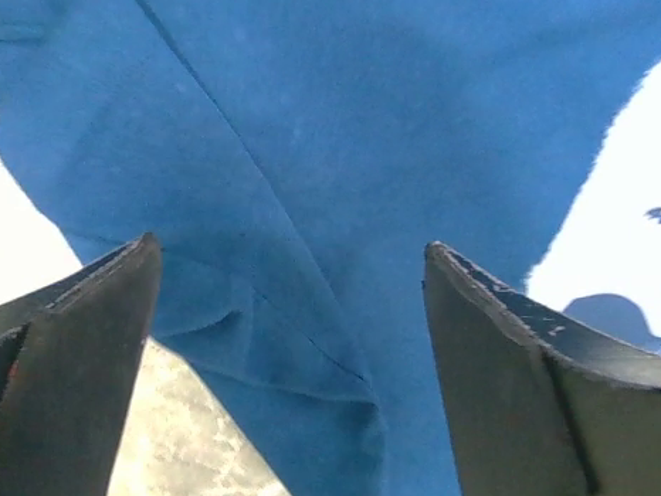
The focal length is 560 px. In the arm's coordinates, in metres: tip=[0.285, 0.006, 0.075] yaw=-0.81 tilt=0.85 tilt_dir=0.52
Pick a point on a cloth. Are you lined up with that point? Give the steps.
Cloth: pixel (292, 60)
Spot straight below the gripper: (251, 222)
Offset right in the image ≈ 0.015 m
Offset up in the image ≈ 0.063 m
Image right, in the arm's axes = (cos(yaw), sin(yaw)) = (cos(-0.81), sin(-0.81)) = (0.689, -0.724)
Image up, in the arm's axes = (-sin(yaw), cos(yaw)) = (0.724, 0.689)
Move = offset right × image right + offset up × image up = 0.015 × (0.689, -0.724) + 0.063 × (0.724, 0.689) = (0.056, 0.033) m
New position = tip + move = (0.285, 0.006) + (0.056, 0.033) = (0.341, 0.039) m
Distance to move = √(0.056² + 0.033²) = 0.065 m
Lined up (within 0.02 m)? 0.065 ≥ 0.02, so no
